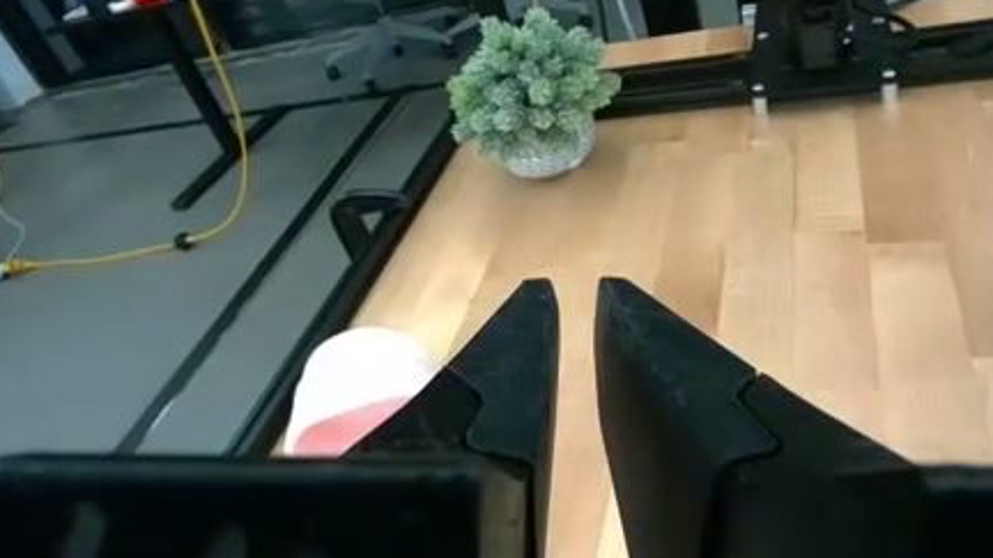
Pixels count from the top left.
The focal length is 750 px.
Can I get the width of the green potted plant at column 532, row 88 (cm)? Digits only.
12.4
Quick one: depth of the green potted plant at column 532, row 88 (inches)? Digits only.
23.8
